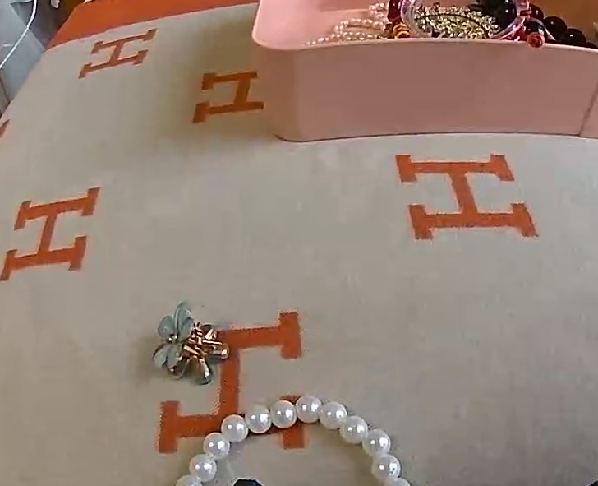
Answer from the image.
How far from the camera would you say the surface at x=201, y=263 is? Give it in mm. roughly 179 mm
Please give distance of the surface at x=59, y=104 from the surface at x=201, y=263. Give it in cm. roughly 17.1 cm
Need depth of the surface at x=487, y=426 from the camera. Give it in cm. roughly 12.9 cm
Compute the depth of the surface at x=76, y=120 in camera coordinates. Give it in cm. roughly 25.5 cm
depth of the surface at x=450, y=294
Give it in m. roughly 0.158 m
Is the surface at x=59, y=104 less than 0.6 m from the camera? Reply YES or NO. YES
